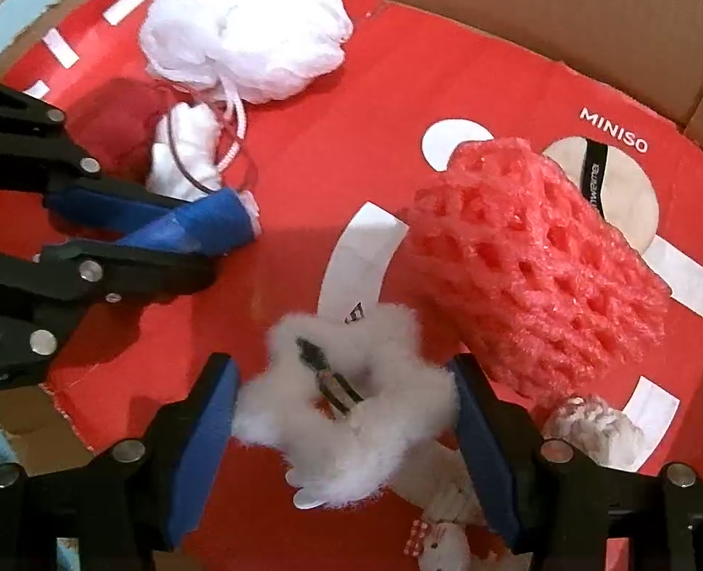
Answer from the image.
The range from the camera to the spot at column 15, row 434 is 10.8 cm.
How much farther the spot at column 675, row 188 is than the spot at column 530, row 372 from the camera: 4.0 cm.
The distance from the spot at column 261, row 422 to the spot at column 530, row 372 is 7.2 cm.
In this photo, of the spot at column 47, row 85 and the spot at column 568, row 403, the more distant one is the spot at column 47, row 85.
